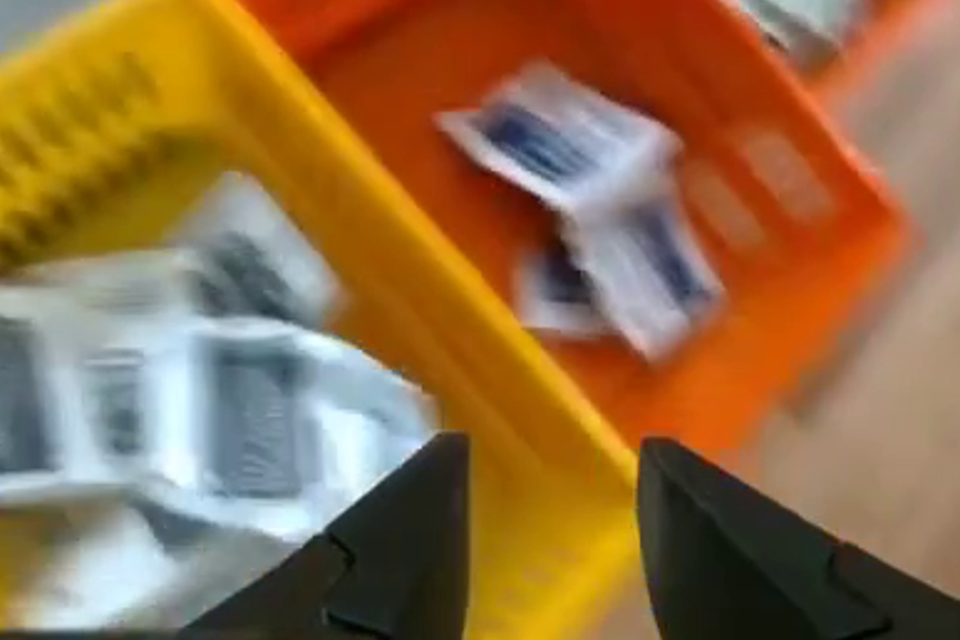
**Sideways distance, fingertips to the yellow tray near x=58, y=217, in centimetres? Use signs: + is right.**
-10.8

**Please estimate how far the yellow tray near x=58, y=217 lies ahead of the gripper tips along its pointing axis. Answer in centimetres.**
8.5

